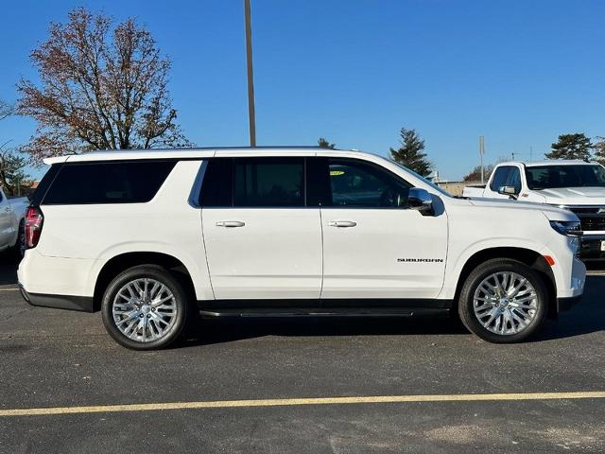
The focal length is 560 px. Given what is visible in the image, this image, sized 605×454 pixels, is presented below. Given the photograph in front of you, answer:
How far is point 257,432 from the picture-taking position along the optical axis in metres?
3.58

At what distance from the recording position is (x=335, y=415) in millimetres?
3816

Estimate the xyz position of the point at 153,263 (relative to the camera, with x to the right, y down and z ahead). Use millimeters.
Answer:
(-1430, 350, 5332)

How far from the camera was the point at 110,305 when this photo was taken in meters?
5.22

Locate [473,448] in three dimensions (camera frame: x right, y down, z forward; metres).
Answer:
(1.02, 1.32, 3.32)

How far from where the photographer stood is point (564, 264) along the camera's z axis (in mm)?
5234

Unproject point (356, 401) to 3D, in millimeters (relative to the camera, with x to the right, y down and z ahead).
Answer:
(398, 1276, 4062)

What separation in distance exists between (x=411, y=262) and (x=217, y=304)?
1863mm

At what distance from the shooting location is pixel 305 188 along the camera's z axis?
5.25 metres

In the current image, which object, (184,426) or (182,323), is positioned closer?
(184,426)

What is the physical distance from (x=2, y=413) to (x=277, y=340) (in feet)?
8.34

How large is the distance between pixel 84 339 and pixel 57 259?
1051 mm

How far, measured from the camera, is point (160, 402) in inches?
161

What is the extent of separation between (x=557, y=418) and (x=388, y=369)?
1412mm

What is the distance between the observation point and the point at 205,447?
3381mm

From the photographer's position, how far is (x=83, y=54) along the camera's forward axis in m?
22.3

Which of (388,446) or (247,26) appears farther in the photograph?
(247,26)

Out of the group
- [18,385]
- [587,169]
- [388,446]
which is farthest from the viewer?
[587,169]

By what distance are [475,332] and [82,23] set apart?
22.1 metres

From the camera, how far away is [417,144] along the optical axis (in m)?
77.8

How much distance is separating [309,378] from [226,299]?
1.19 metres

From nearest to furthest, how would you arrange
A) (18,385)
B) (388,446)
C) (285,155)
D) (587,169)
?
(388,446) < (18,385) < (285,155) < (587,169)

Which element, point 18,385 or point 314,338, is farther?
point 314,338
